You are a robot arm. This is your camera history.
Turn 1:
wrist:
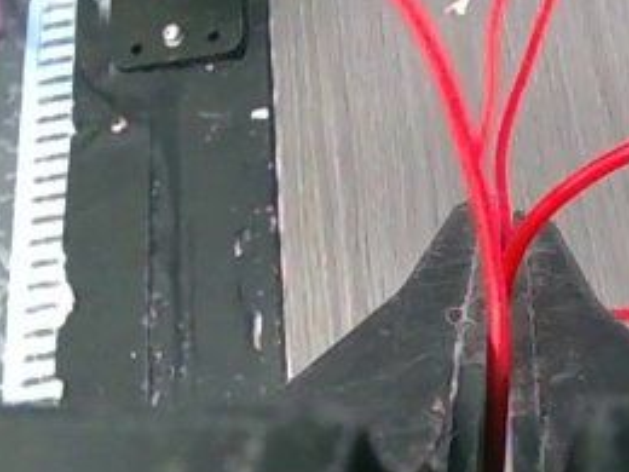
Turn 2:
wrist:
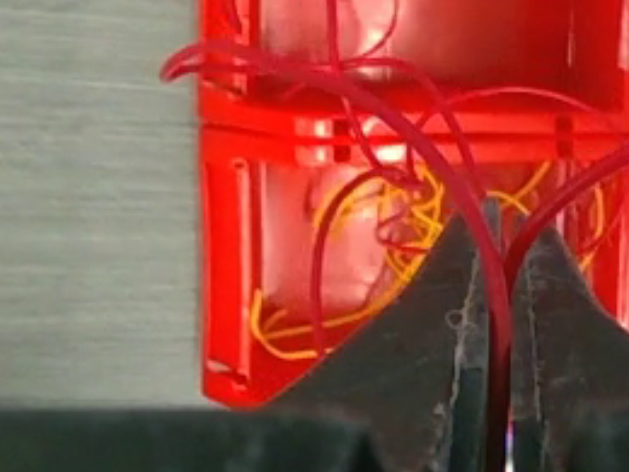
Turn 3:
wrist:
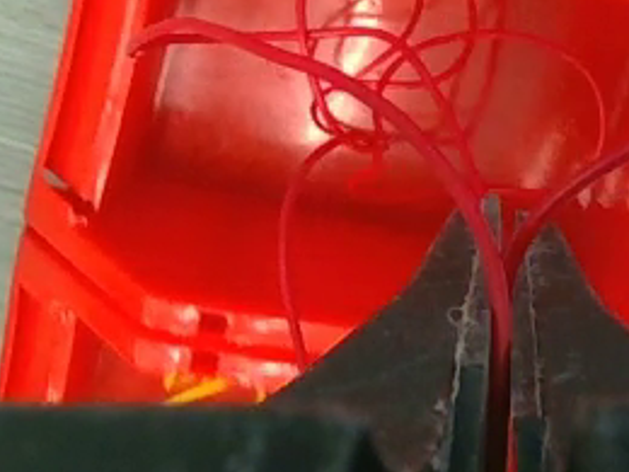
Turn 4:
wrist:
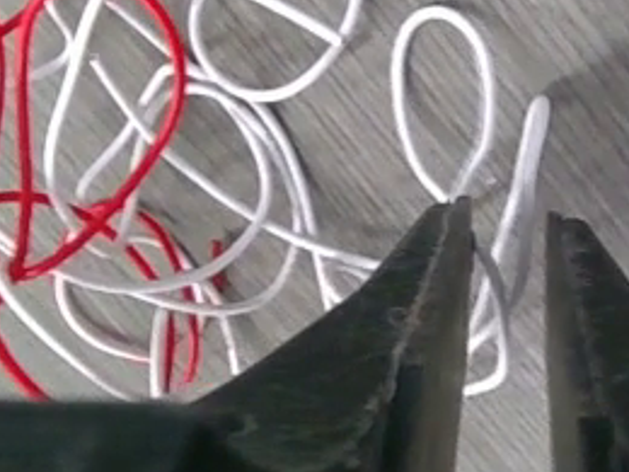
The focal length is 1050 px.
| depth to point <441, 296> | 0.110 m |
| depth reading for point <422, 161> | 0.176 m |
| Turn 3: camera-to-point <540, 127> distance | 0.333 m |
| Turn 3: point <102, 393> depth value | 0.329 m |
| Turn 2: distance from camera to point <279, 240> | 0.451 m |
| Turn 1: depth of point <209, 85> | 0.544 m |
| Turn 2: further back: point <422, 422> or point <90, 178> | point <90, 178> |
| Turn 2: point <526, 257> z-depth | 0.119 m |
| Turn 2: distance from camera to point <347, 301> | 0.463 m |
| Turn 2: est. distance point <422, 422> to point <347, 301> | 0.386 m |
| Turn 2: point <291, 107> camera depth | 0.412 m |
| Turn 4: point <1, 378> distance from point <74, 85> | 0.101 m |
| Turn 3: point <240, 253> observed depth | 0.304 m |
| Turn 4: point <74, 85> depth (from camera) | 0.199 m |
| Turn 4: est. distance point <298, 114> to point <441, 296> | 0.079 m |
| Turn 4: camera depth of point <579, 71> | 0.152 m |
